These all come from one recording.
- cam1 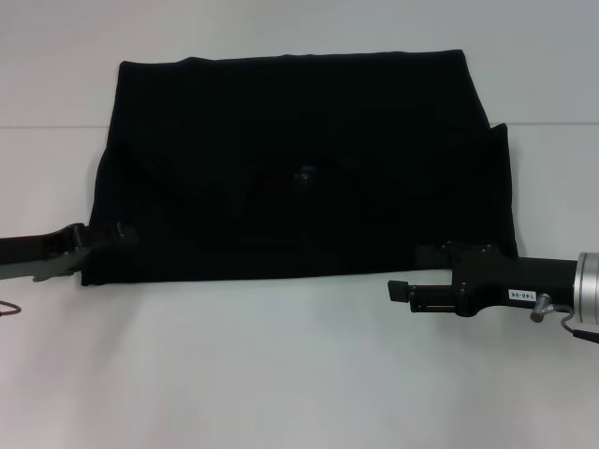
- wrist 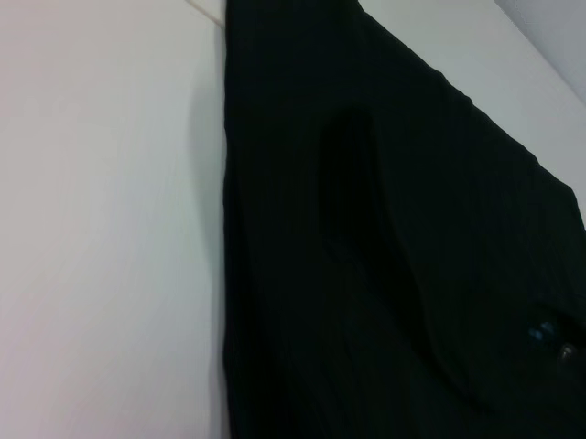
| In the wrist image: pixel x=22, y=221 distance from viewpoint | 0.173m |
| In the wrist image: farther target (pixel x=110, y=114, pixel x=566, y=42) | pixel x=566, y=42 |
